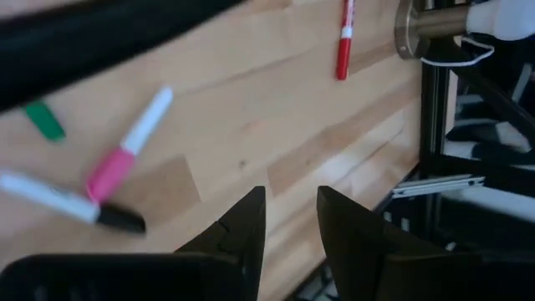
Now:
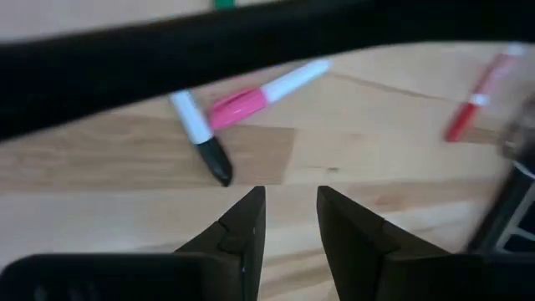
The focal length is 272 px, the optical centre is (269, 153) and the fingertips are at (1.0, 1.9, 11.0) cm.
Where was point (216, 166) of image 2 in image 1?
[127, 223]
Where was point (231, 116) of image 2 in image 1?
[110, 180]
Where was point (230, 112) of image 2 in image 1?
[106, 177]
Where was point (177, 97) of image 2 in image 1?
[37, 197]
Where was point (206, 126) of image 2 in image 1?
[89, 201]
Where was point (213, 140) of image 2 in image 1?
[105, 207]
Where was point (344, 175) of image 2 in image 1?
[257, 161]
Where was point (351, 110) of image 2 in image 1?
[225, 110]
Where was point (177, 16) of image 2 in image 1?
out of view
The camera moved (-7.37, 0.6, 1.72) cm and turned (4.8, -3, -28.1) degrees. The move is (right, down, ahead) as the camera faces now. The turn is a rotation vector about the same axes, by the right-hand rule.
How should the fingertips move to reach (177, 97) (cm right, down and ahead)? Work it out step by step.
In image 1: (37, 197)
Lens distortion: small
With the camera's turn undone = (37, 197) rotated by (-4.8, 3, 28.1) degrees = (61, 110)
Shift in x = 61 - 177 = -116 px
Pixels from centre = 61 - 269 = -208 px
Depth = (focal length · move right - pixels from centre · move ahead) / shift = (272 · (-7.37) - (-208) · 1.72) / (-116) = (-2004.64 - (-357.76)) / (-116) = -1646.88 / (-116) = 14.2 cm
Right of the camera = (x - centre x) · depth / focal length = (177 - 269) · 14.2 / 272 = -4.8 cm
Down from the camera = (y - centre y) · depth / focal length = (97 - 153) · 14.2 / 272 = -2.9 cm
Offset = (right, down, depth) - fingertips = (-4.8, -2.9, 14.2) - (1.0, 1.9, 11.0) = (-5.8, -4.8, 3.2) cm
Would the fingertips close on that exact spot? no
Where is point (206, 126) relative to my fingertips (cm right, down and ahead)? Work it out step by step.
In image 1: (89, 201)
Lens distortion: small
With the camera's turn undone = (89, 201) rotated by (-4.8, 3, 28.1) degrees = (101, 137)
Shift in x = 101 - 206 = -105 px
Pixels from centre = 101 - 269 = -168 px
Depth = (focal length · move right - pixels from centre · move ahead) / shift = (272 · (-7.37) - (-168) · 1.72) / (-105) = (-2004.64 - (-288.96)) / (-105) = -1715.68 / (-105) = 16.3 cm
Right of the camera = (x - centre x) · depth / focal length = (206 - 269) · 16.3 / 272 = -3.8 cm
Down from the camera = (y - centre y) · depth / focal length = (126 - 153) · 16.3 / 272 = -1.6 cm
Offset = (right, down, depth) - fingertips = (-3.8, -1.6, 16.3) - (1.0, 1.9, 11.0) = (-4.8, -3.5, 5.3) cm
Would the fingertips close on that exact spot? no
